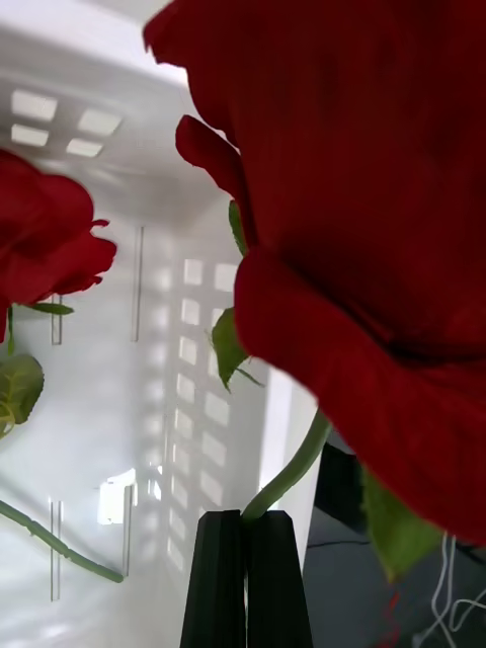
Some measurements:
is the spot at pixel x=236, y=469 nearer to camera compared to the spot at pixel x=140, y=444 yes
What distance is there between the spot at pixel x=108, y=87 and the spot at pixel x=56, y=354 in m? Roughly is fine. 0.16 m
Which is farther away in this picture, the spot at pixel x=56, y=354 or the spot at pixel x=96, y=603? the spot at pixel x=96, y=603
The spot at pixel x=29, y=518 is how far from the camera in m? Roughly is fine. 0.24 m
